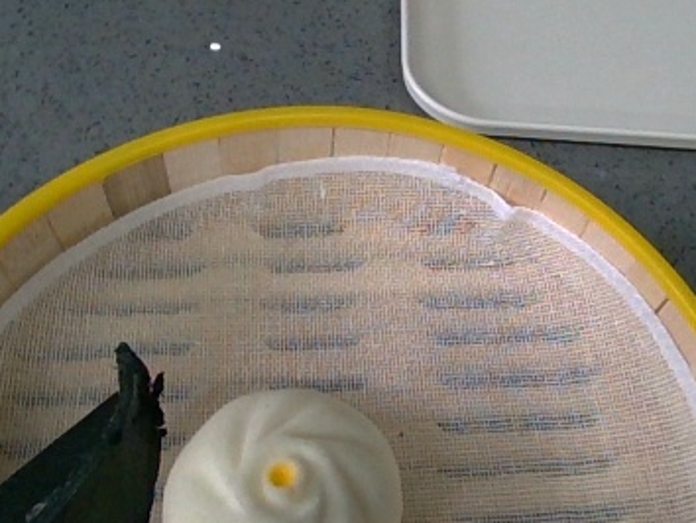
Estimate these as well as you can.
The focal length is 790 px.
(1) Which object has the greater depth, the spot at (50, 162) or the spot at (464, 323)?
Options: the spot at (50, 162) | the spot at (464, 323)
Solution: the spot at (50, 162)
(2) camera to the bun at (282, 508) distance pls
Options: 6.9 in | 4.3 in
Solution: 6.9 in
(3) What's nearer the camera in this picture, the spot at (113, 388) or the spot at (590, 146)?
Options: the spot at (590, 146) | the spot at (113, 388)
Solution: the spot at (113, 388)
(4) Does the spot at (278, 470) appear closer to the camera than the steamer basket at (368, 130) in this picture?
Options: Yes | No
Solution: Yes
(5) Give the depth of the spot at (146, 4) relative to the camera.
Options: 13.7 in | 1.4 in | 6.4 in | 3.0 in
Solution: 13.7 in
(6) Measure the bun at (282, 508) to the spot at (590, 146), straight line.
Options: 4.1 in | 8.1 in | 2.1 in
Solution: 8.1 in
